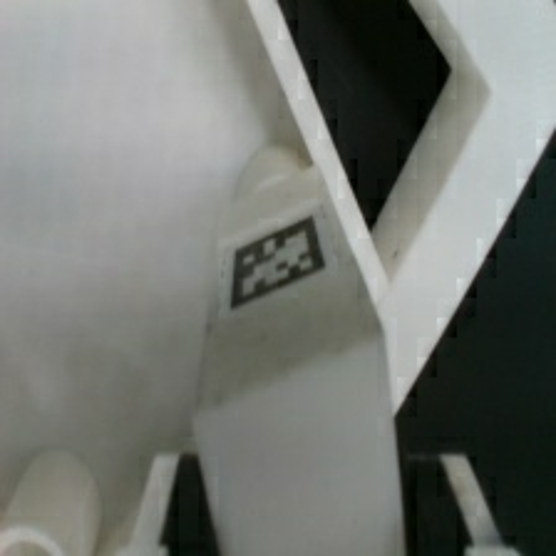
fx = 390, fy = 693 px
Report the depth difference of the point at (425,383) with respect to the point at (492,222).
45 mm

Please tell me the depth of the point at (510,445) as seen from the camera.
171 mm

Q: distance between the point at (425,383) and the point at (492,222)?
57 mm

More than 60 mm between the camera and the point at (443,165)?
yep

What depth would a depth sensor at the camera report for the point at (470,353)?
161 mm

